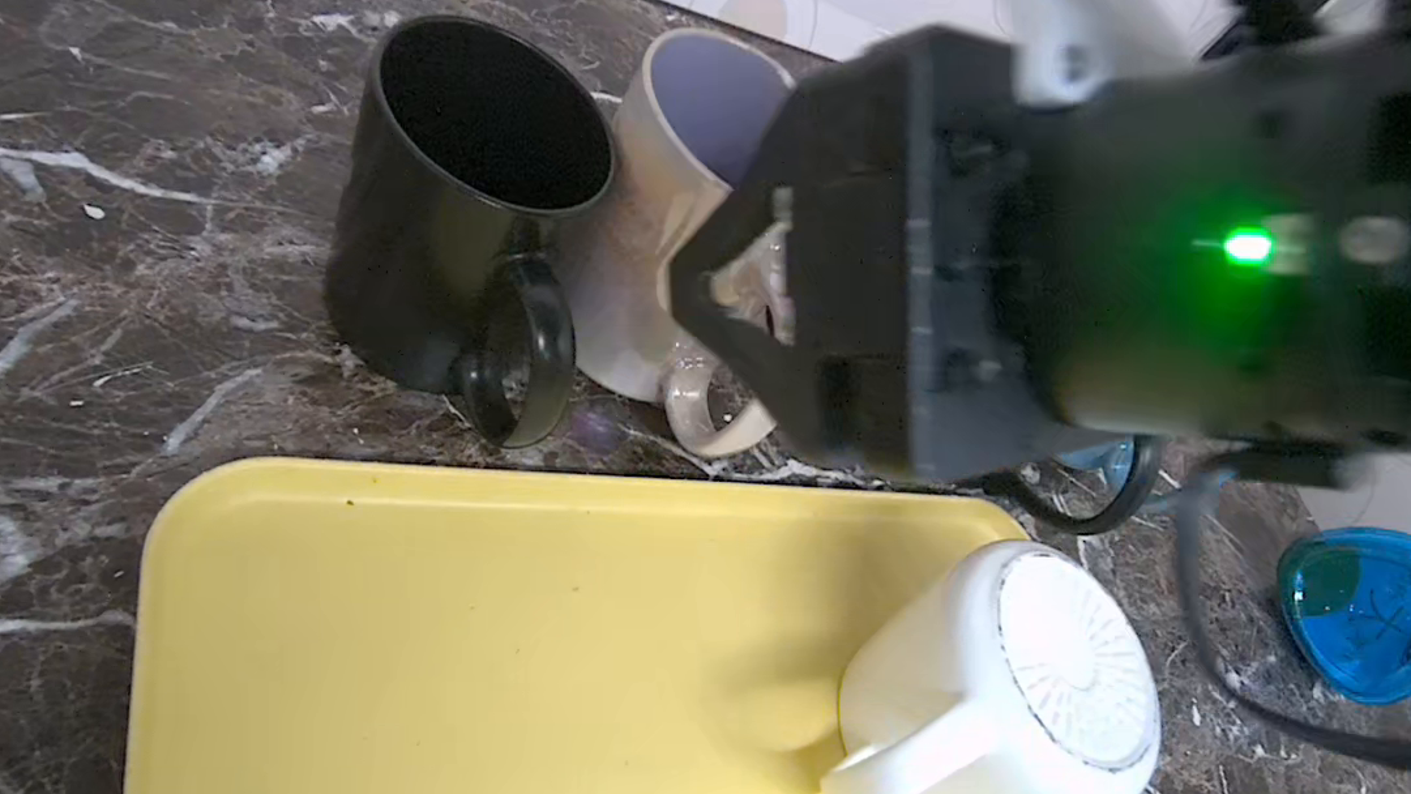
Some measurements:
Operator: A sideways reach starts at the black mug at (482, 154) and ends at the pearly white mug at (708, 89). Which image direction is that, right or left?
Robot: right
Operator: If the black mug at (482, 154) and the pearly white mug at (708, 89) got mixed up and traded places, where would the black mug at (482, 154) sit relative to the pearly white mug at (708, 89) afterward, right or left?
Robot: right
